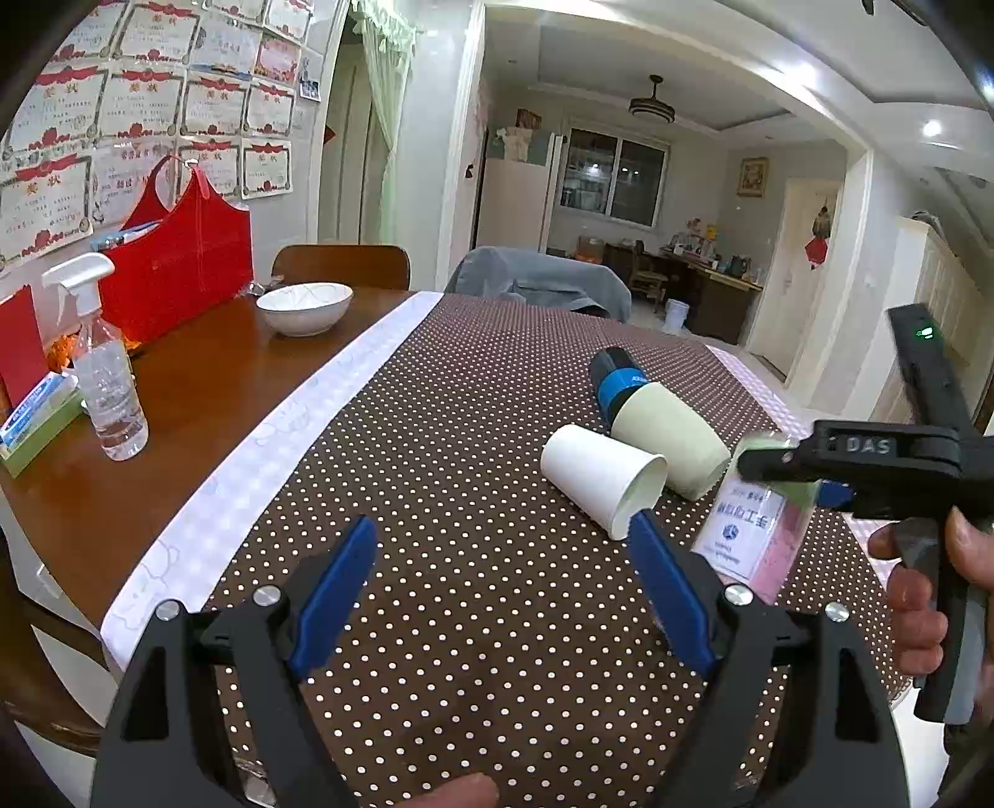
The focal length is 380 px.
**Consider two claims. First: the blue-capped bottle @ (615, 376) is farther from the lens than the white paper cup @ (600, 485). Second: the white paper cup @ (600, 485) is farther from the lens than the blue-capped bottle @ (615, 376). Which one is wrong, the second claim or the first claim?**
the second claim

**If an ultrasonic sensor beside the lens pinged both, which echo would return first: the white paper cup @ (600, 485) or the blue-capped bottle @ (615, 376)?**
the white paper cup

